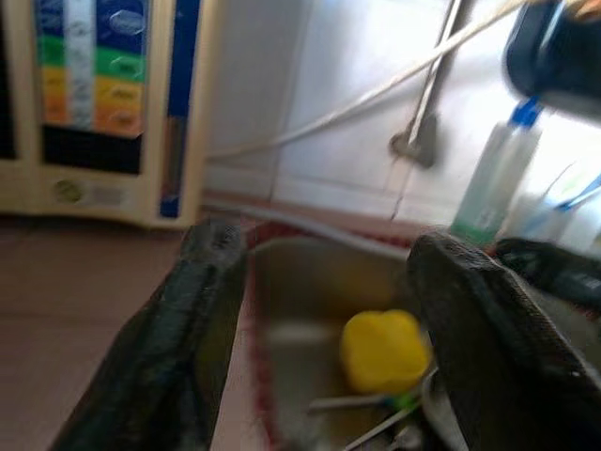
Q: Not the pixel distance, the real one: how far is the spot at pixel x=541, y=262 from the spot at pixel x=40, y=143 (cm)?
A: 36.8 centimeters
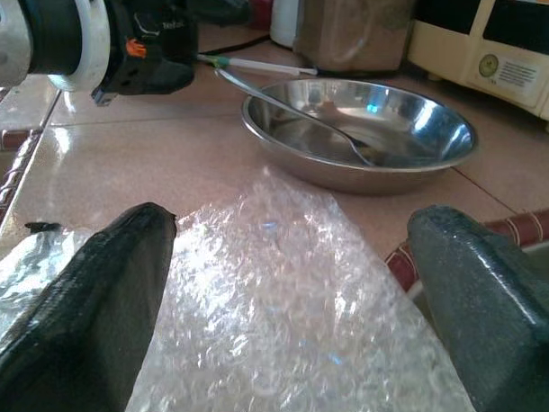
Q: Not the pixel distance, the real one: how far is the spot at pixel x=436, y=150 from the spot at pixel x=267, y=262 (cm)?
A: 17.8 centimeters
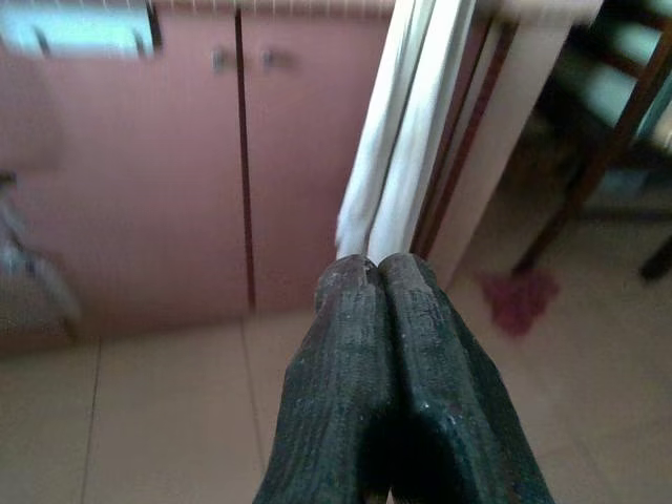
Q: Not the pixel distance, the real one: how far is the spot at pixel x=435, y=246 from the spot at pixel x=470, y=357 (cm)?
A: 82.8 centimeters
